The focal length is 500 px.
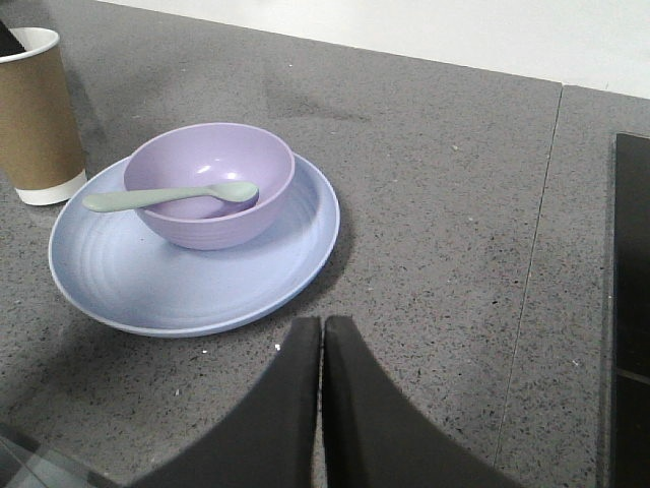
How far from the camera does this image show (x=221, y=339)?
344 mm

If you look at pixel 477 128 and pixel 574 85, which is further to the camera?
pixel 574 85

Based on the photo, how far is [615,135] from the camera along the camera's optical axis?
1.737 feet

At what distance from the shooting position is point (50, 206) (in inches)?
17.59

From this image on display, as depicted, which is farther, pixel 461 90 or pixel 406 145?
pixel 461 90

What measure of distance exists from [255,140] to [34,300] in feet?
0.687

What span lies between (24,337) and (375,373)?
338 millimetres

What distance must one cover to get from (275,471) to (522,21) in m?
0.639

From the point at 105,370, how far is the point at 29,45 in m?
0.273

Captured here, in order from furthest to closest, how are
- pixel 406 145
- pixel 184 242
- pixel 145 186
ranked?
pixel 406 145 → pixel 145 186 → pixel 184 242

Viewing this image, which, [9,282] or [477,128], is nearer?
[9,282]

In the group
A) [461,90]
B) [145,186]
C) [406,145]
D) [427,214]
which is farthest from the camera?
[461,90]

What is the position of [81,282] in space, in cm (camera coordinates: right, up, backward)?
(-17.4, -4.1, -36.1)

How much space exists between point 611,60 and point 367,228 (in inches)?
14.96

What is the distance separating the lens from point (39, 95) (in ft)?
1.235

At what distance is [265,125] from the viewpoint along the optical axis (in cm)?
54.8

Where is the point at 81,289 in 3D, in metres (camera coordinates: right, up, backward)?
(-0.171, -0.045, -0.355)

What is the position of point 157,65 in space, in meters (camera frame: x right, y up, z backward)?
(-0.217, 0.206, -0.653)

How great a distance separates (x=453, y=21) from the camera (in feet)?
2.046

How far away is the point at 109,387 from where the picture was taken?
318 millimetres

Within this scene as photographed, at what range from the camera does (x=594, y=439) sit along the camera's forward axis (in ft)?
0.962

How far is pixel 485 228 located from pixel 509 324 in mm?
99

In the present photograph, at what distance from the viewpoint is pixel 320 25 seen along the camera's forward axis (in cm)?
69.6
